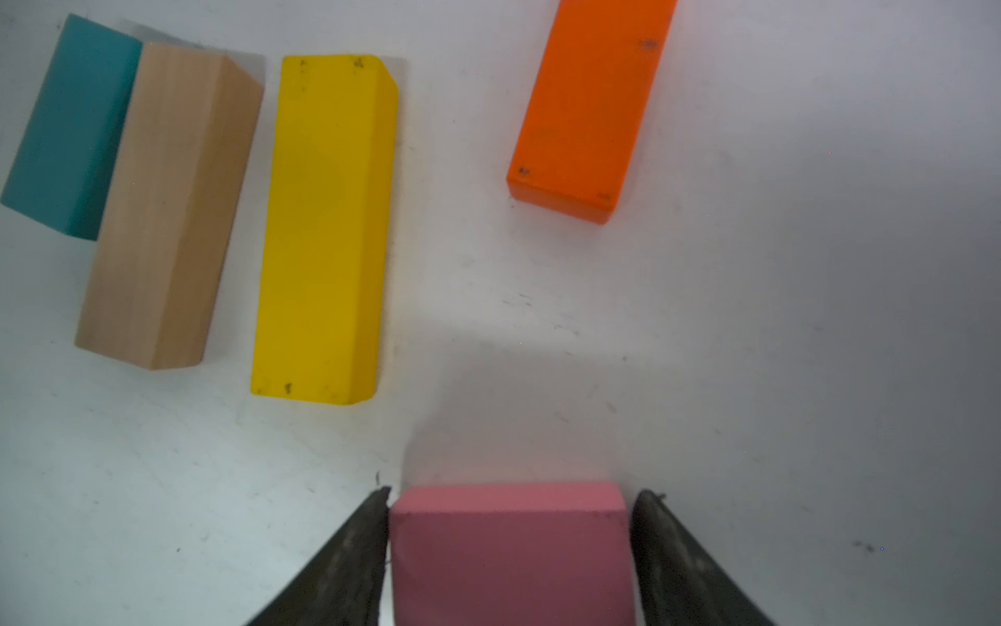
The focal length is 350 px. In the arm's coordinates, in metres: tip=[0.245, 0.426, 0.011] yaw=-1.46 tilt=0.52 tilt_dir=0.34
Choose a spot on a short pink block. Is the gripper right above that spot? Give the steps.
Short pink block: at (505, 555)
Where the gripper would land: (518, 514)
Offset right in the picture ~ -0.002 m
Offset up in the picture ~ -0.002 m
Picture right, in the arm's axes = (cos(yaw), sin(yaw)) = (cos(-1.46), sin(-1.46)) = (0.111, -0.994)
Picture up, in the arm's axes = (-sin(yaw), cos(yaw)) = (0.994, 0.111)
Move = offset right * picture right + offset up * picture up = -0.002 * (0.111, -0.994) + (-0.002) * (0.994, 0.111) = (-0.002, 0.002) m
Goal = tip + move = (0.245, 0.426) + (-0.002, 0.002) = (0.243, 0.428) m
Distance to move = sqrt((-0.002)**2 + 0.002**2) = 0.003 m
Lined up (within 0.02 m)? 0.003 < 0.02, so yes
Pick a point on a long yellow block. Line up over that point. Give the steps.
Long yellow block: at (335, 131)
Where the gripper would land: (518, 514)
Offset right in the picture ~ -0.049 m
Offset up in the picture ~ 0.095 m
Picture right, in the arm's axes = (cos(yaw), sin(yaw)) = (cos(-1.46), sin(-1.46)) = (0.111, -0.994)
Picture up, in the arm's axes = (-sin(yaw), cos(yaw)) = (0.994, 0.111)
Move = offset right * picture right + offset up * picture up = -0.049 * (0.111, -0.994) + 0.095 * (0.994, 0.111) = (0.089, 0.059) m
Goal = tip + move = (0.245, 0.426) + (0.089, 0.059) = (0.334, 0.485) m
Distance to move = sqrt(0.089**2 + 0.059**2) = 0.107 m
Already lined up (within 0.02 m)? 0.107 >= 0.02, so no
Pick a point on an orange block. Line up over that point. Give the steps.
Orange block: at (606, 35)
Where the gripper would land: (518, 514)
Offset right in the picture ~ 0.022 m
Offset up in the picture ~ 0.112 m
Picture right, in the arm's axes = (cos(yaw), sin(yaw)) = (cos(-1.46), sin(-1.46)) = (0.111, -0.994)
Picture up, in the arm's axes = (-sin(yaw), cos(yaw)) = (0.994, 0.111)
Move = offset right * picture right + offset up * picture up = 0.022 * (0.111, -0.994) + 0.112 * (0.994, 0.111) = (0.114, -0.009) m
Goal = tip + move = (0.245, 0.426) + (0.114, -0.009) = (0.359, 0.417) m
Distance to move = sqrt(0.114**2 + (-0.009)**2) = 0.114 m
Already lined up (within 0.02 m)? 0.114 >= 0.02, so no
